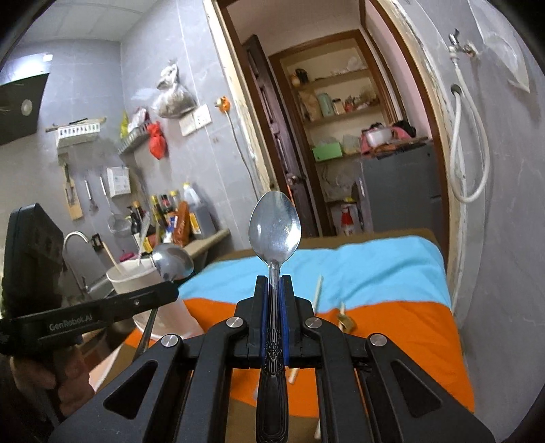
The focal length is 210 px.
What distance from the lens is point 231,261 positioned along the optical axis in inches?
18.96

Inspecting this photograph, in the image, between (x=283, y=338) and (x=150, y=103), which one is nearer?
(x=283, y=338)

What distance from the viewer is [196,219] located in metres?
0.832

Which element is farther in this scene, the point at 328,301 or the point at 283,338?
the point at 328,301

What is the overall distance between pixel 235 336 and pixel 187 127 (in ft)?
3.095

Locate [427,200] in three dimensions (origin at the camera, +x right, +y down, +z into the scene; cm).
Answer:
(81.6, -14.3, 85.8)

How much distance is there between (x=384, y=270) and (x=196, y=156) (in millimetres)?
842

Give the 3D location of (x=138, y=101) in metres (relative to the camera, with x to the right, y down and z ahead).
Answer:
(-0.760, -0.724, 0.862)

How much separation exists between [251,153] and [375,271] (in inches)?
24.75

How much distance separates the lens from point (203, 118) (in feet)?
2.492

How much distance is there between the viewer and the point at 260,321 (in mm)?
79

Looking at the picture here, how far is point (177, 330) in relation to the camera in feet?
0.820

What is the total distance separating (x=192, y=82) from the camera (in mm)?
717

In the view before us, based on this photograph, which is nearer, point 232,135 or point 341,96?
point 232,135

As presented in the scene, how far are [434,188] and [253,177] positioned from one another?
91.6 centimetres

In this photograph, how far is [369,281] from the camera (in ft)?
0.907

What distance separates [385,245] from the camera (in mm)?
322

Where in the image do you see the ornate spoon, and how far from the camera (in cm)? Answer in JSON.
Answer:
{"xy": [275, 228], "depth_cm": 13.8}
